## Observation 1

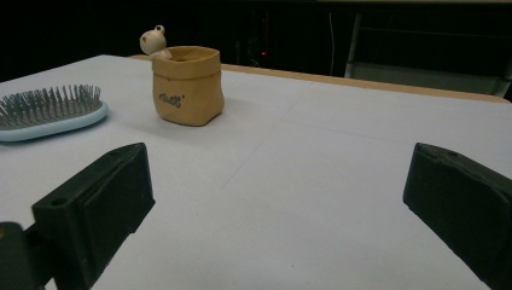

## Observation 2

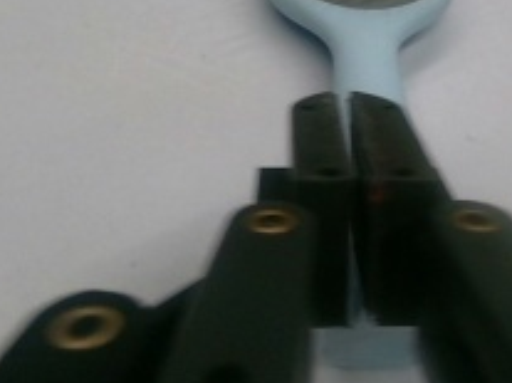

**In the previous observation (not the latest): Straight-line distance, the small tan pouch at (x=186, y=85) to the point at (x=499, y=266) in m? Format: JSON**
{"value_m": 0.27}

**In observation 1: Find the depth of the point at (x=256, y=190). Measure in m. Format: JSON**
{"value_m": 0.21}

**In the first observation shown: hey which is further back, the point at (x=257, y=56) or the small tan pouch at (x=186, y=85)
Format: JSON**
{"value": "point at (x=257, y=56)"}

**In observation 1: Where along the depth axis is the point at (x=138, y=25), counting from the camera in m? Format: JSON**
{"value_m": 1.48}

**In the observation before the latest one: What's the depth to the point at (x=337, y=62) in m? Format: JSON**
{"value_m": 1.64}

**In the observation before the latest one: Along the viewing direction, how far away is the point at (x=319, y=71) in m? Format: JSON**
{"value_m": 1.75}

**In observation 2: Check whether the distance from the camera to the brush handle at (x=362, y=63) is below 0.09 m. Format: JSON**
{"value": false}

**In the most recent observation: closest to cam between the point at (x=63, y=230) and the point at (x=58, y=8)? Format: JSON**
{"value": "point at (x=63, y=230)"}

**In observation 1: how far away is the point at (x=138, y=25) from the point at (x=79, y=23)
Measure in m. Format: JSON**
{"value_m": 0.33}

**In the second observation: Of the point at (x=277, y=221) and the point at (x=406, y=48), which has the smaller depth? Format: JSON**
{"value": "point at (x=277, y=221)"}

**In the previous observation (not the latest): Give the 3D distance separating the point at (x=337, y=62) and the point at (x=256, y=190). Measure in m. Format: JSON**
{"value_m": 1.62}

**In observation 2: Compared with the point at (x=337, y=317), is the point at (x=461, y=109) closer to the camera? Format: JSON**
{"value": false}

